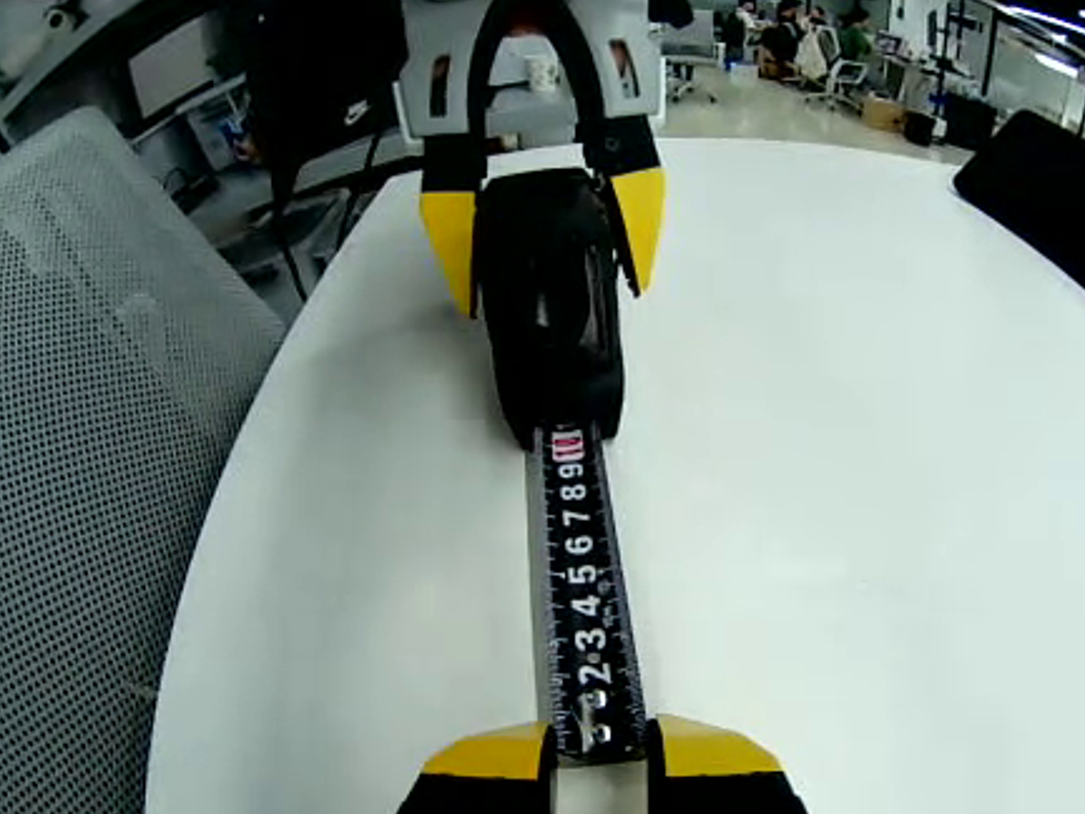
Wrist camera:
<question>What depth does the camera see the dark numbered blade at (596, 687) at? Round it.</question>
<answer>Close to 12 centimeters.</answer>
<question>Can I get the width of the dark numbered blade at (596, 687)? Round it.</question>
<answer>It's about 2 centimeters across.</answer>
